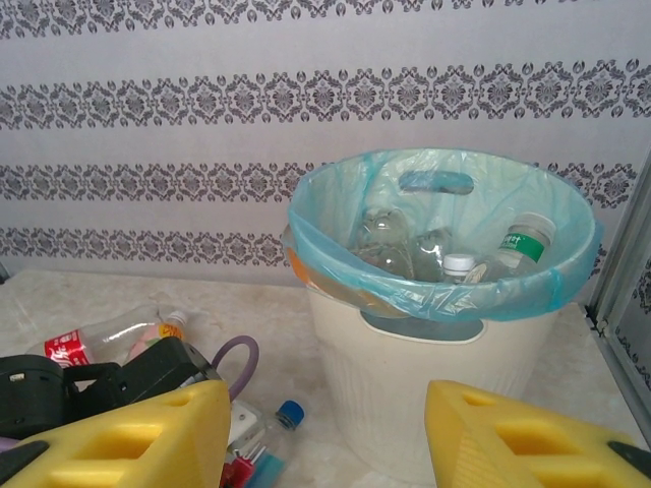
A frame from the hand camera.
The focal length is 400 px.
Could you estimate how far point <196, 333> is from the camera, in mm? 663 millimeters
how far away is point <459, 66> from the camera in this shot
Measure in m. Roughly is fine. 0.52 meters
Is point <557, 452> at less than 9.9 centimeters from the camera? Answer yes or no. Yes
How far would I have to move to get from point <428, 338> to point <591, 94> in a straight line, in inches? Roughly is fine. 17 inches
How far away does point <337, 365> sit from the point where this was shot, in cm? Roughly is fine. 39 centimeters
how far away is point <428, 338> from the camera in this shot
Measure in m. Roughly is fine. 0.29 meters
